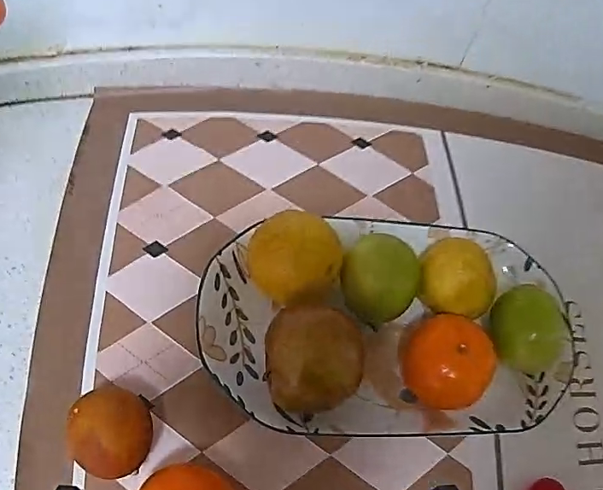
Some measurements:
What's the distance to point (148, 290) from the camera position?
Approx. 0.366 m

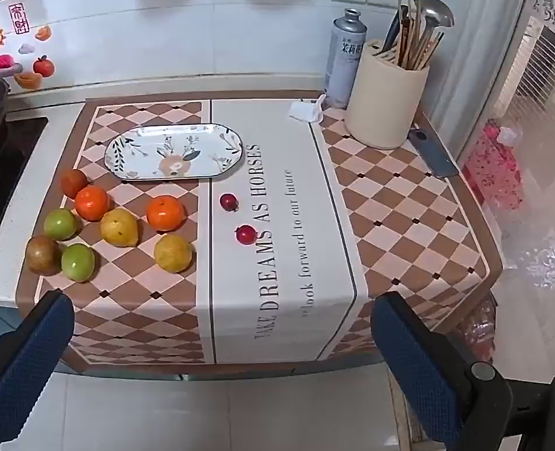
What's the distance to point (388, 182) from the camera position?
Approx. 0.712 m

